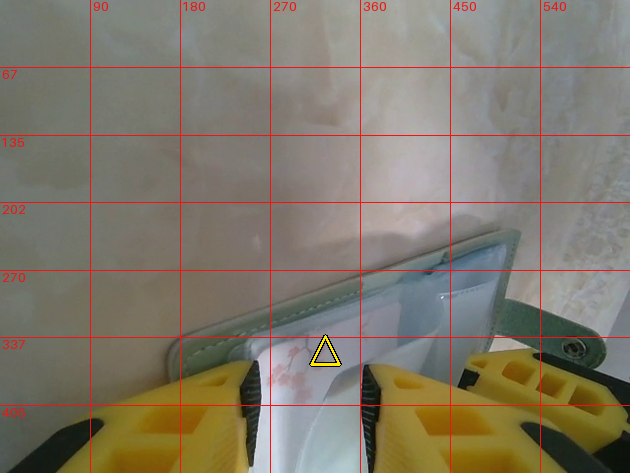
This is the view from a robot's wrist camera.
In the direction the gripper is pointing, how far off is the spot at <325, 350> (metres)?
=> 0.018
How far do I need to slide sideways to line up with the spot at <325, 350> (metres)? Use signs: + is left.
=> -0.004
